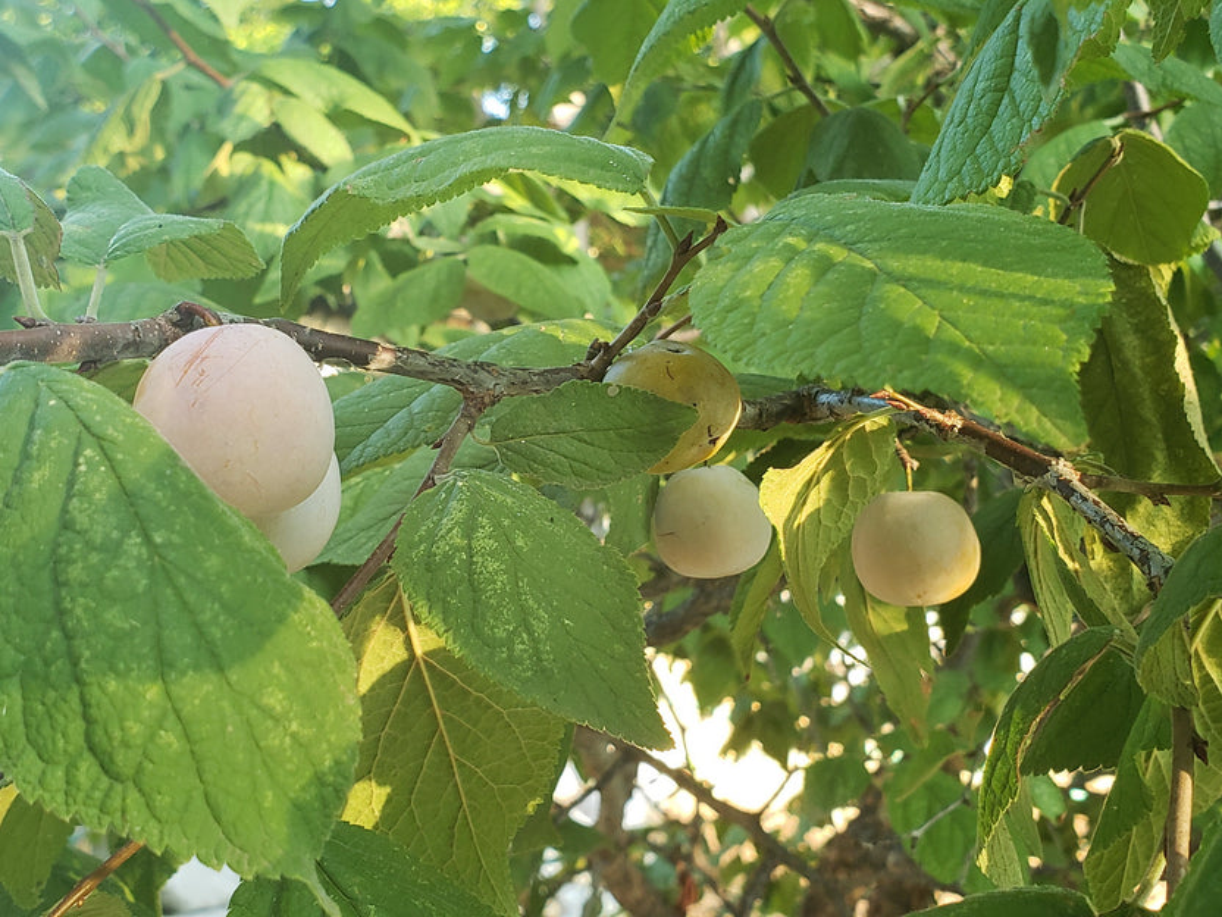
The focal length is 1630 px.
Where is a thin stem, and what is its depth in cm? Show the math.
Location: (1180, 798)
Endpoints: (1172, 894), (1184, 709)
Apparent size = √((1184 − 1172)² + (894 − 709)²) = 185 px
Actual size ≈ 3.9 cm
Distance = focal length × actual size / apparent size = 1630 × 3.9 / 185 = 34.4 cm
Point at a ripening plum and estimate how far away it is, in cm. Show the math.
Location: (243, 415)
Endpoints: (169, 346), (317, 485)
Apparent size = √((317 − 169)² + (485 − 346)²) = 203 px
Actual size ≈ 3.5 cm
Distance = focal length × actual size / apparent size = 1630 × 3.5 / 203 = 28.1 cm
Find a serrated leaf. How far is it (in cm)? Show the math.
Location: (914, 303)
Endpoints: (699, 272), (1093, 326)
Apparent size = √((1093 − 699)² + (326 − 272)²) = 398 px
Actual size ≈ 6.2 cm
Distance = focal length × actual size / apparent size = 1630 × 6.2 / 398 = 25.4 cm
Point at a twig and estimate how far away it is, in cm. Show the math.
Location: (426, 484)
Endpoints: (337, 615), (482, 397)
Apparent size = √((482 − 337)² + (615 − 397)²) = 262 px
Actual size ≈ 5.1 cm
Distance = focal length × actual size / apparent size = 1630 × 5.1 / 262 = 31.7 cm
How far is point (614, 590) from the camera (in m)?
0.304
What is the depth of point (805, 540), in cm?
38.8
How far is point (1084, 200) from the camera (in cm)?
43.1
